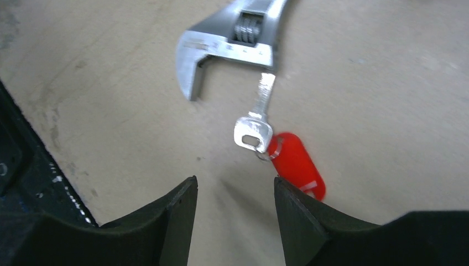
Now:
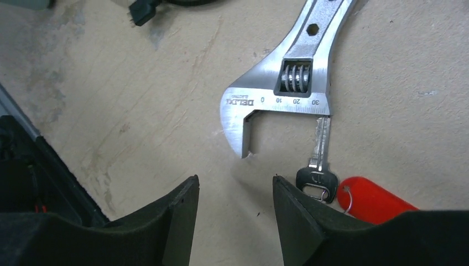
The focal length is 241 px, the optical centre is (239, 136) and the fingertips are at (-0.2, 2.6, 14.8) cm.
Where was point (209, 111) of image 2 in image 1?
[167, 56]
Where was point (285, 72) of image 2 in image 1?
[240, 23]
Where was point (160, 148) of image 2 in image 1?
[115, 88]
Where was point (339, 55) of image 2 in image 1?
[291, 16]
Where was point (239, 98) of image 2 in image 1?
[195, 42]
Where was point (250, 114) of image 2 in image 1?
[204, 60]
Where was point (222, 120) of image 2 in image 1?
[177, 62]
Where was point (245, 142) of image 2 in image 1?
[195, 87]
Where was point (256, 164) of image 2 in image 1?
[203, 111]
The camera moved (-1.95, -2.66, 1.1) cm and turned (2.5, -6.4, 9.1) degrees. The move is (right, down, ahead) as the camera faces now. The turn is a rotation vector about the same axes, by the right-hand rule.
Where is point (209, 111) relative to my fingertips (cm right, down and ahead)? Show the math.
In image 1: (167, 56)
Lens distortion: small
With the camera's turn undone = (167, 56) rotated by (-2.5, 6.4, -9.1) degrees = (186, 79)
Parallax in y = 79 − 111 = -32 px
Pixels from centre = 79 − 136 = -57 px
Depth = (focal length × move down − pixels from centre × move ahead) ÷ parallax = (241 × (-2.66) − (-57) × 1.1) ÷ (-32) = (-641.06 − (-62.7)) ÷ (-32) = -578.36 ÷ (-32) = 18.1 cm
Right of the camera = (x − centre x) × depth ÷ focal length = (209 − 239) × 18.1 ÷ 241 = -2.3 cm
Down from the camera = (y − centre y) × depth ÷ focal length = (111 − 136) × 18.1 ÷ 241 = -1.9 cm
From the fingertips = (right, down, depth) − fingertips = (-2.3, -1.9, 18.1) − (-0.2, 2.6, 14.8) = (-2.1, -4.5, 3.3) cm
Between the fingers? no
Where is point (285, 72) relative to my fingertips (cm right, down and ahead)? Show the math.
In image 1: (240, 23)
Lens distortion: small
With the camera's turn undone = (240, 23) rotated by (-2.5, 6.4, -9.1) degrees = (250, 34)
Parallax in y = 34 − 72 = -38 px
Pixels from centre = 34 − 136 = -102 px
Depth = (focal length × move down − pixels from centre × move ahead) ÷ parallax = (241 × (-2.66) − (-102) × 1.1) ÷ (-38) = (-641.06 − (-112.2)) ÷ (-38) = -528.86 ÷ (-38) = 13.9 cm
Right of the camera = (x − centre x) × depth ÷ focal length = (285 − 239) × 13.9 ÷ 241 = 2.7 cm
Down from the camera = (y − centre y) × depth ÷ focal length = (72 − 136) × 13.9 ÷ 241 = -3.7 cm
From the fingertips = (right, down, depth) − fingertips = (2.7, -3.7, 13.9) − (-0.2, 2.6, 14.8) = (2.9, -6.3, -0.9) cm
Between the fingers? no
